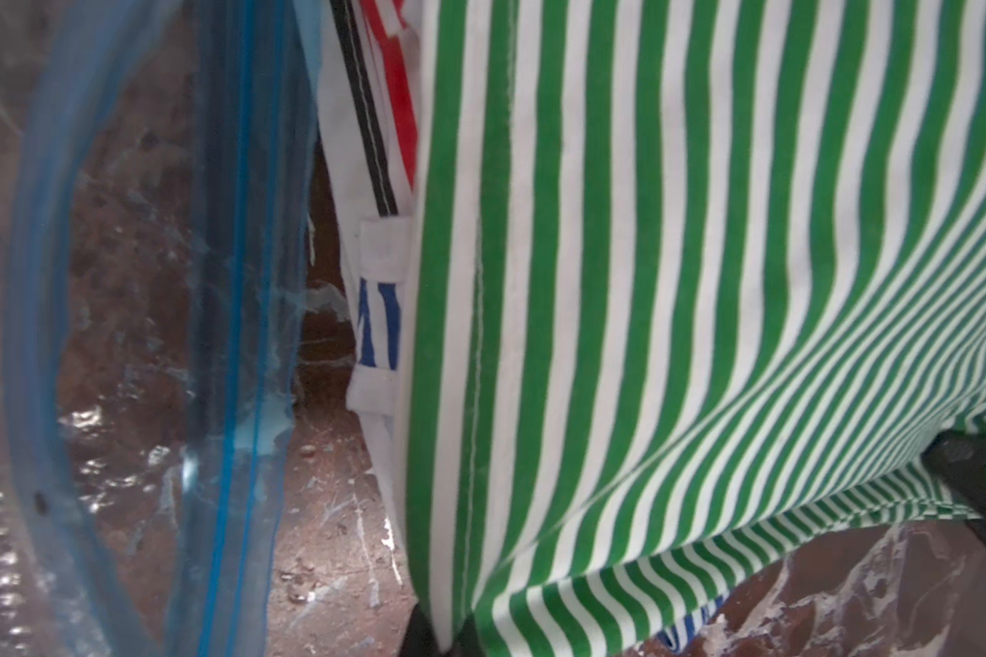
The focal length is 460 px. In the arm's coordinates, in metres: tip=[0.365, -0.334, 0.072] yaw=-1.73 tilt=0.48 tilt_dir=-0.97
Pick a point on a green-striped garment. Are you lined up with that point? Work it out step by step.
Green-striped garment: at (756, 255)
Where the gripper would land: (377, 507)
Error right in the image ≈ 0.079 m
Error up in the image ≈ 0.072 m
Image right, in the arm's axes = (cos(yaw), sin(yaw)) = (cos(-1.73), sin(-1.73)) = (-0.159, -0.987)
Image up, in the arm's axes = (-sin(yaw), cos(yaw)) = (0.987, -0.159)
Move = error right · image right + error up · image up = 0.079 · (-0.159, -0.987) + 0.072 · (0.987, -0.159) = (0.059, -0.089) m
Target = tip + move = (0.365, -0.334) + (0.059, -0.089) = (0.424, -0.423) m
Distance to move = √(0.059² + (-0.089)²) = 0.107 m
Lined up (within 0.02 m)? 0.107 ≥ 0.02, so no
